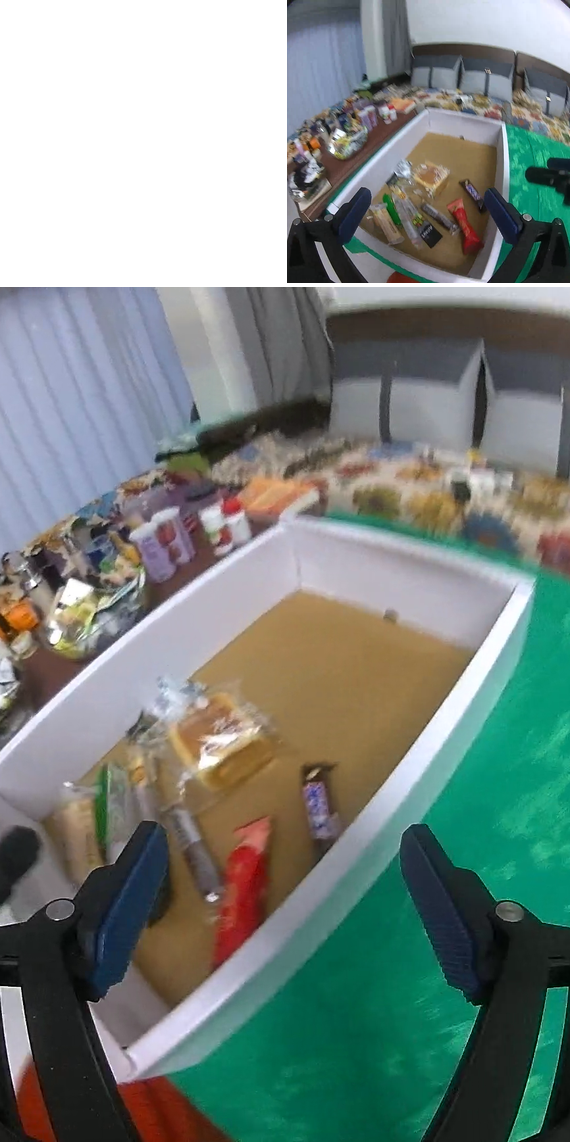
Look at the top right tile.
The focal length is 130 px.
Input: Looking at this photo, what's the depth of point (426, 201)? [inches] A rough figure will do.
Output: 13 in
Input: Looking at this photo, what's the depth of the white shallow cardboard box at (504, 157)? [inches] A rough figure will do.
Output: 12 in
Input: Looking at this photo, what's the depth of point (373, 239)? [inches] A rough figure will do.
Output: 7 in
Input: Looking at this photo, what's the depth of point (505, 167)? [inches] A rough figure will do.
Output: 11 in
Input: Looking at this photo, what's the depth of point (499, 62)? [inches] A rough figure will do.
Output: 43 in
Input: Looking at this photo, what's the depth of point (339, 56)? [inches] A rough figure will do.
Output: 76 in
